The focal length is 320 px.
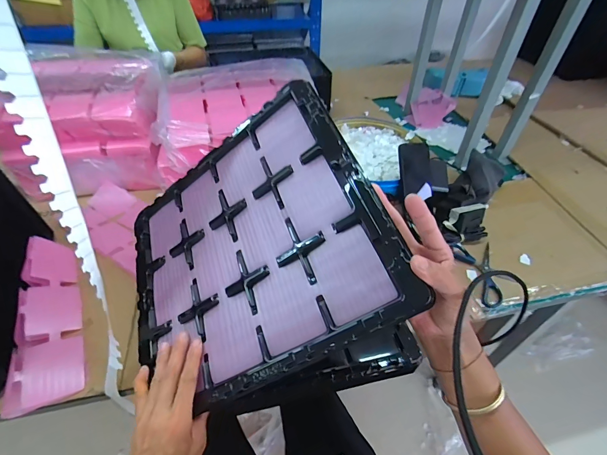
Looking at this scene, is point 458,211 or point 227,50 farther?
point 227,50

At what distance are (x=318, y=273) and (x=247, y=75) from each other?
62.2 cm

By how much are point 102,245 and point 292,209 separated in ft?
1.479

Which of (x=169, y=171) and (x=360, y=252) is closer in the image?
(x=360, y=252)

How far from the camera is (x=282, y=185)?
410mm

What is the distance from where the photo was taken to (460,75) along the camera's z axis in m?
1.096

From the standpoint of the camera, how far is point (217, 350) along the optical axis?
0.384 m

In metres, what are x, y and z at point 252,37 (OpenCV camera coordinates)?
(-0.348, -1.290, 2.149)

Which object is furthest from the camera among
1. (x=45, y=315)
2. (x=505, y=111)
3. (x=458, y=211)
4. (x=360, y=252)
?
(x=505, y=111)

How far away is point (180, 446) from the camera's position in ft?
1.069

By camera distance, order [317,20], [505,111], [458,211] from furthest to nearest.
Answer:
[317,20] → [505,111] → [458,211]

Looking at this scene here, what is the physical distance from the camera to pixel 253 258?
16.04 inches

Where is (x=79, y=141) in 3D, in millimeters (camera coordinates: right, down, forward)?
(-499, -193, 707)

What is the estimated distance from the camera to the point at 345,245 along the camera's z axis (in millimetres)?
353

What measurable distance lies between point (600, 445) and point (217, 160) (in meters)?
1.672

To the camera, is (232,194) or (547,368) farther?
(547,368)

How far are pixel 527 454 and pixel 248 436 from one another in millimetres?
977

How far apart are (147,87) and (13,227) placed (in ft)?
1.260

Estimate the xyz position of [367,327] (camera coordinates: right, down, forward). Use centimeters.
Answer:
(6.3, 9.8, 31.2)

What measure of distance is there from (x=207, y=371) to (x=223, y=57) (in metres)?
2.208

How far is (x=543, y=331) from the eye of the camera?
4.474 ft

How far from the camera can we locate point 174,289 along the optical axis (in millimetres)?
453

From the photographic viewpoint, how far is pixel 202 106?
0.673 meters
